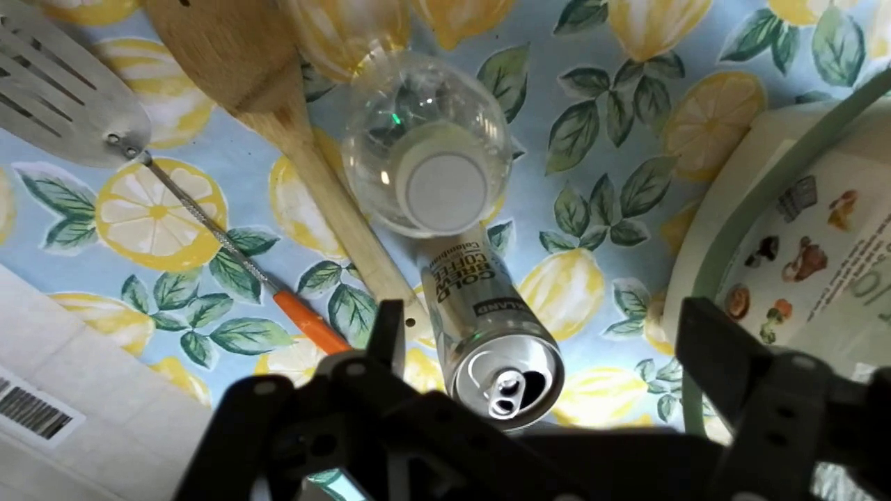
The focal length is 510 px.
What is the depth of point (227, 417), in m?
0.10
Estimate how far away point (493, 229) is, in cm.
37.1
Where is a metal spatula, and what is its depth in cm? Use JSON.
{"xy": [72, 110], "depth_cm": 28.2}
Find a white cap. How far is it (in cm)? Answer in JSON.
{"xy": [443, 185], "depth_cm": 14.6}
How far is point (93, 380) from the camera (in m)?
1.24
